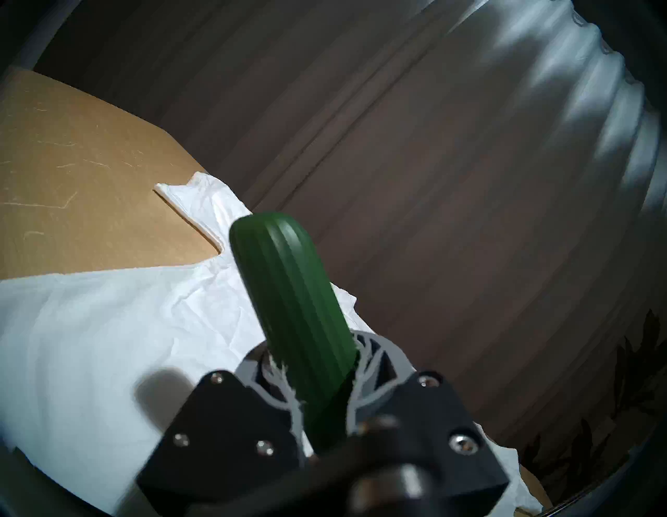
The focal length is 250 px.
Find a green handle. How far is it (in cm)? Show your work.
Pixel: (292, 314)
Edge pixels: (256, 214), (334, 398)
Size in pixels = √((334 - 256)² + (398 - 214)²) = 200 px
True size ≈ 7.2 cm
Distance from the camera = focal length × true size / size in pixels = 250 × 7.2 / 200 = 9.0 cm
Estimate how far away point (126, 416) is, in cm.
8.4
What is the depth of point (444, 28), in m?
0.924
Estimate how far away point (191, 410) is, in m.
0.064
